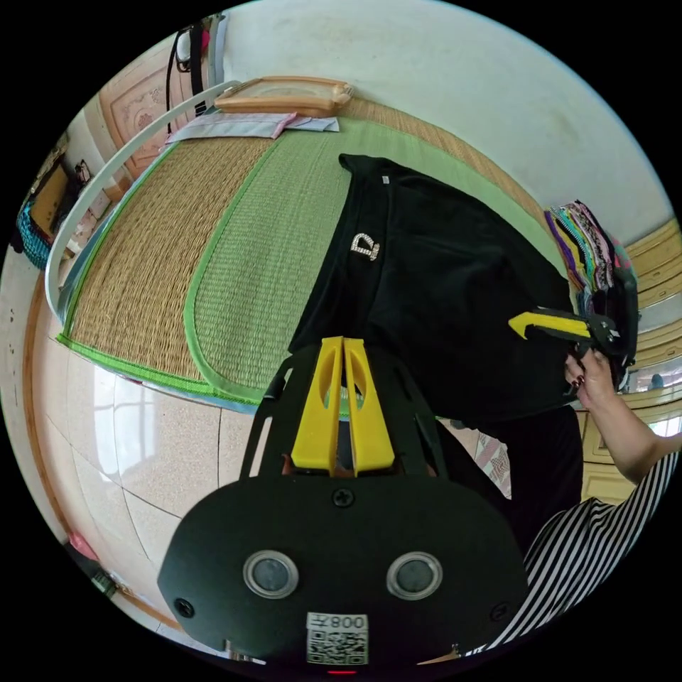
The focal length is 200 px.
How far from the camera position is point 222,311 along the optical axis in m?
0.212

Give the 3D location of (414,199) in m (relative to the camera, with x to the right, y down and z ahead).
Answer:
(0.126, -0.265, 0.290)

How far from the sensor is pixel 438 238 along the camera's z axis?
0.928 feet

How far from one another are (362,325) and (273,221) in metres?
0.202

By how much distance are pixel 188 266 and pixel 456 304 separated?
386mm

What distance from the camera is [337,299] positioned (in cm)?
23.3

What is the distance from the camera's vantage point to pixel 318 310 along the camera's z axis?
0.223 metres

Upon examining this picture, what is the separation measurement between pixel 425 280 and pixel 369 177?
22.3 cm

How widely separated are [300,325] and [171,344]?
0.171 m

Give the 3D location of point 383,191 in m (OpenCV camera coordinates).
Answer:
(0.068, -0.271, 0.282)

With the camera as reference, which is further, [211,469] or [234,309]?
[211,469]

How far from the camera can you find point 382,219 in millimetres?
270

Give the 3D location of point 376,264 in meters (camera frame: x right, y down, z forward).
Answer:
(0.043, -0.111, 0.253)

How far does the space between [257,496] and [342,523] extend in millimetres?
25

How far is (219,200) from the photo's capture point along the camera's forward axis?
237 mm

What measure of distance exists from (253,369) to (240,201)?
26.6 centimetres

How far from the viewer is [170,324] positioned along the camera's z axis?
0.652 ft

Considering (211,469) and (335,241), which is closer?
(335,241)

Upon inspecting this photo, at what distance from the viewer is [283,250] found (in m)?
0.245

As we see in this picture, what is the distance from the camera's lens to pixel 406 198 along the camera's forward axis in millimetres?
287
